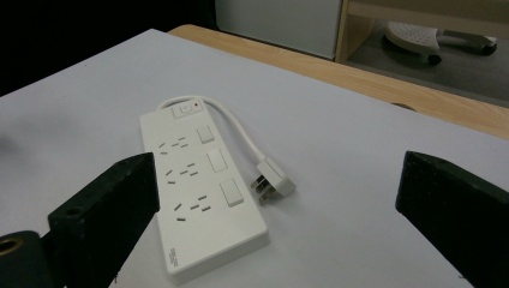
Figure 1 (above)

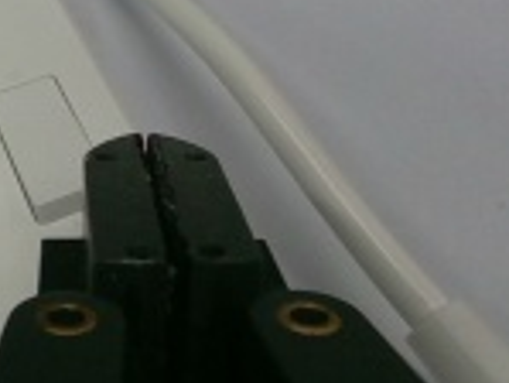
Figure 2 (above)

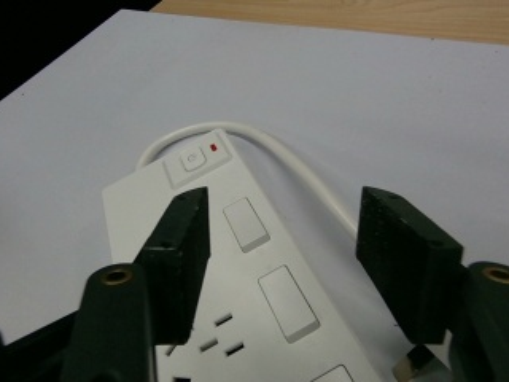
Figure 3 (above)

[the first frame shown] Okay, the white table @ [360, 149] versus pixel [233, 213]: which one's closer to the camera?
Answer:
pixel [233, 213]
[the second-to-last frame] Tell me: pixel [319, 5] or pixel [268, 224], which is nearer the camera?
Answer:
pixel [268, 224]
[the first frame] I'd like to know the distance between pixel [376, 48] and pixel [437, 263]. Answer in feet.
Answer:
6 feet
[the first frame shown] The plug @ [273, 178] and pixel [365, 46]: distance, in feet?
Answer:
6 feet
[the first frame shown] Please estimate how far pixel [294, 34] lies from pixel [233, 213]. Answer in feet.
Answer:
5 feet
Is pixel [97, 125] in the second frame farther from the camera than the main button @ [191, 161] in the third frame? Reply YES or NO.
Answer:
NO
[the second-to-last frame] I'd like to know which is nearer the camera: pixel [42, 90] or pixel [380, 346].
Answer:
pixel [380, 346]
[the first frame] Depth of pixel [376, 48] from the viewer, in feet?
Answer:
5 feet
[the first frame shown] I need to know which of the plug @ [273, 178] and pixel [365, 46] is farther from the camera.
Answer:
pixel [365, 46]
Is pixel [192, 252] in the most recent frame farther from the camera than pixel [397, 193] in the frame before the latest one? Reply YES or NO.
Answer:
NO
